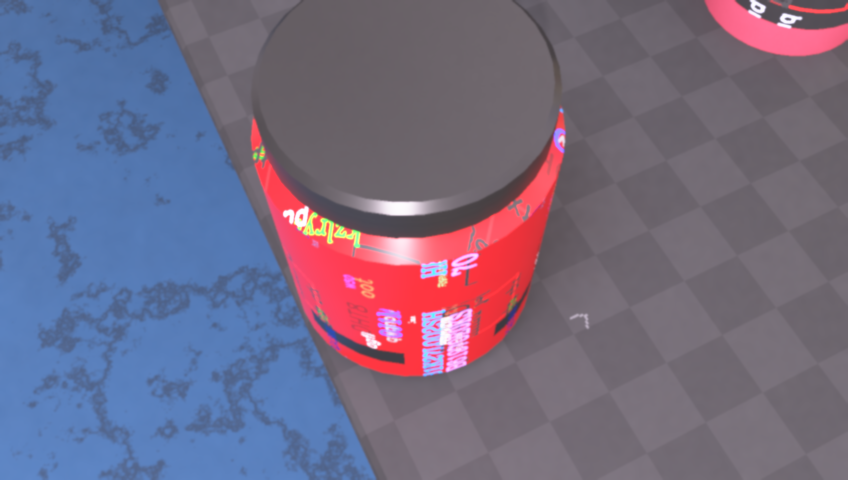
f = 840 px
Prompt: The jar located at (x=409, y=170) is how far from the camera?
1) 4.2 inches
2) 7.3 inches
Response: 2

Prompt: How far do you reckon the point at (x=787, y=31) is from the point at (x=257, y=93)?
1) 8.9 inches
2) 3.6 inches
3) 13.9 inches
4) 5.7 inches
Response: 1

Prompt: Distance of the jar located at (x=409, y=170) relative to the point at (x=388, y=174)?
Response: 0.2 inches

Prompt: If you measured from the camera, would the point at (x=787, y=31) or the point at (x=388, y=174) be closer?
1) the point at (x=787, y=31)
2) the point at (x=388, y=174)
Response: 2

